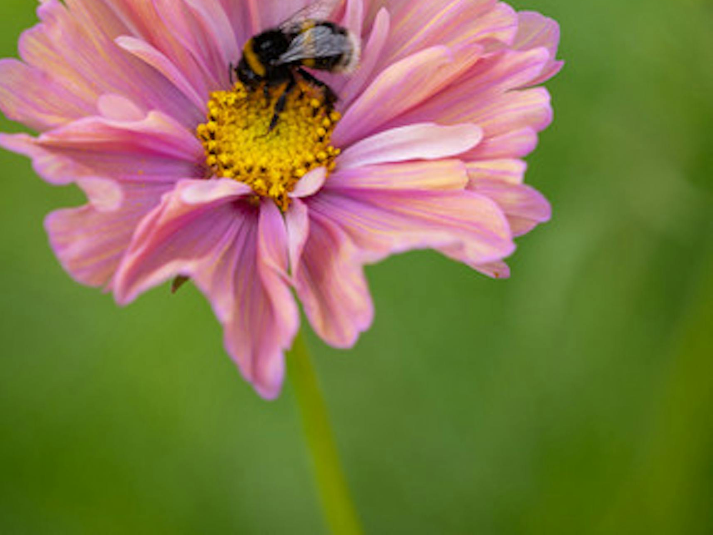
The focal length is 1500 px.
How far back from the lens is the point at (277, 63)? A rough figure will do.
~7 in.

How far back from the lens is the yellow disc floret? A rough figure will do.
~7 in.

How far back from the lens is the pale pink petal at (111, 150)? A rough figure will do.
~7 in.

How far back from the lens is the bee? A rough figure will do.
~7 in.

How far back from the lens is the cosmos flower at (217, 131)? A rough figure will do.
~7 in.

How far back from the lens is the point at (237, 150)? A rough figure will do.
~7 in.

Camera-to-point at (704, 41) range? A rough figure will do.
~9 in.

